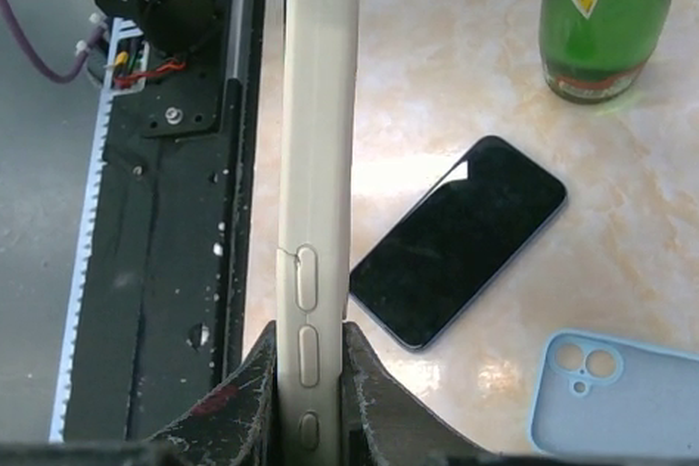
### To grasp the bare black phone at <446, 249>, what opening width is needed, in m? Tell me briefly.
Something like 0.071 m.

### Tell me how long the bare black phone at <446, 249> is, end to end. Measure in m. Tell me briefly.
Somewhere around 0.145 m.

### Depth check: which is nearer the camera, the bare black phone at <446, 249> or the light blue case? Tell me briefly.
It's the light blue case.

